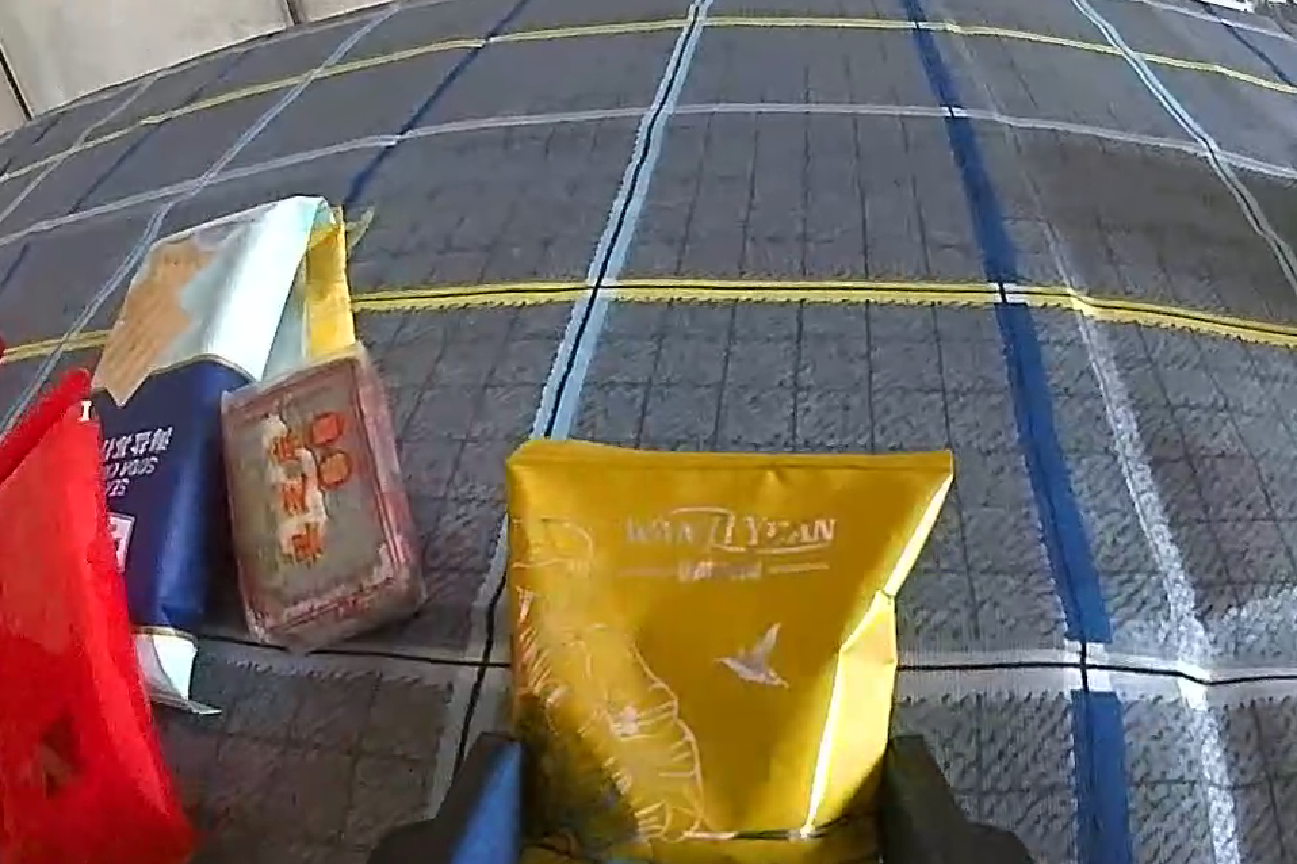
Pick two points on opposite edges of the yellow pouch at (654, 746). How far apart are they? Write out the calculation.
True size ≈ 4.9 cm
Endpoints: (520, 735), (879, 765)
Apparent size = sqrt((879 - 520)^2 + (765 - 735)^2) = 360 px
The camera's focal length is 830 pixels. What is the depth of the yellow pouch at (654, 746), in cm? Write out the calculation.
Depth = focal length * true size / apparent size = 830 * 4.9 / 360 = 11.3 cm
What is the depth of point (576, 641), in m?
0.116
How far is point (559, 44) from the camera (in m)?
0.334
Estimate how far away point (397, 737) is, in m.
0.137
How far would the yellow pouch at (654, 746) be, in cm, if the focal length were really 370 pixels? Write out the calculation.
Depth = focal length * true size / apparent size = 370 * 4.9 / 360 = 5.0 cm
